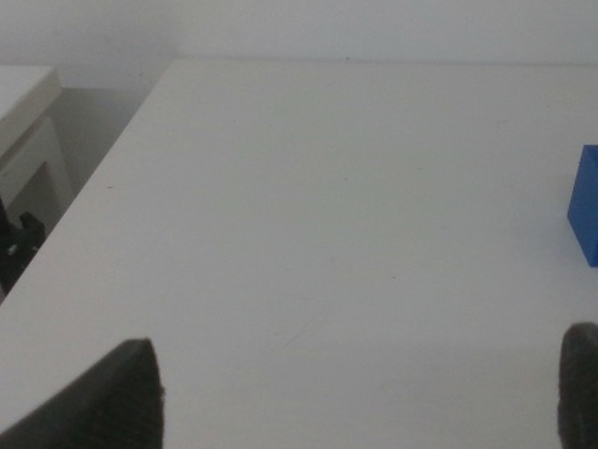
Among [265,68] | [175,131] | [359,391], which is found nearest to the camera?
[359,391]

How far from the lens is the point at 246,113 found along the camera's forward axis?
0.535 metres

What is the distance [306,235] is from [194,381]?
0.122 metres

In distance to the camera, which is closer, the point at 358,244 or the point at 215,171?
the point at 358,244

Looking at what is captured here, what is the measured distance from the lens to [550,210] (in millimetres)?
401

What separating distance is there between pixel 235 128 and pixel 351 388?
27.5cm

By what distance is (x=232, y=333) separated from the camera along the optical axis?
32.6 centimetres

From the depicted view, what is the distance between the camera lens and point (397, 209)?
1.348 ft

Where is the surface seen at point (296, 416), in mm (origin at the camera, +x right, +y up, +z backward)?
(-1, -82, -282)

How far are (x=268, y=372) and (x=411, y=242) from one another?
12.5cm

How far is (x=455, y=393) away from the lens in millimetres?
287

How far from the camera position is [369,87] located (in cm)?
57.1

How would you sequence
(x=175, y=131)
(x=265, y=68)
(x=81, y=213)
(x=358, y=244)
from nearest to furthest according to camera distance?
(x=358, y=244)
(x=81, y=213)
(x=175, y=131)
(x=265, y=68)

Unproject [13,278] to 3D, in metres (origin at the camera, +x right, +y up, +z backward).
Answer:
(-0.199, -0.038, -0.481)

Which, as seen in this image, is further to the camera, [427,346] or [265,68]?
[265,68]

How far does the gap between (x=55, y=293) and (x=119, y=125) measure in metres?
0.369

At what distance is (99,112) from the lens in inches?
27.14

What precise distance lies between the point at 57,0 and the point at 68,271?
1.171ft

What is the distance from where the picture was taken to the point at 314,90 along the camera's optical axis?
1.867ft

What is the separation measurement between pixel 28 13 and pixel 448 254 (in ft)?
1.580

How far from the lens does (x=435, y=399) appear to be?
0.286m

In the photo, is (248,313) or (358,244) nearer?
(248,313)

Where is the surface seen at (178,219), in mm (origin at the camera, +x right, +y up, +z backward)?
(-74, 3, -412)
